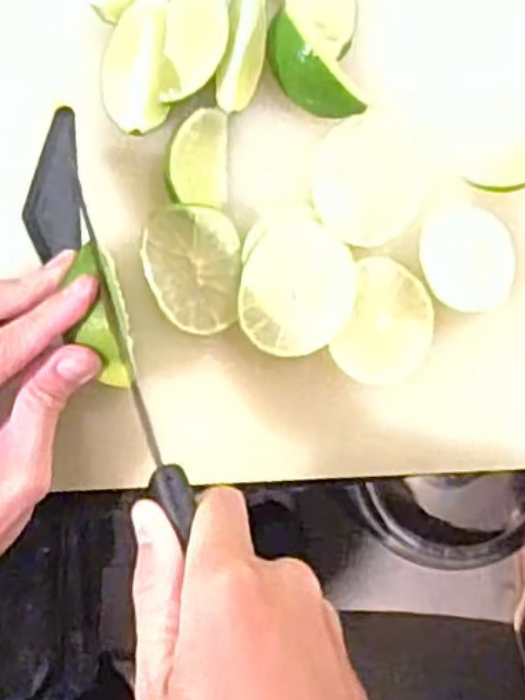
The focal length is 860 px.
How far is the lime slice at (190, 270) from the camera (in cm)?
36.6
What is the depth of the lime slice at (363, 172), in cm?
37.0
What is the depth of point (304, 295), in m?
0.363
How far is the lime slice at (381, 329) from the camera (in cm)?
37.2
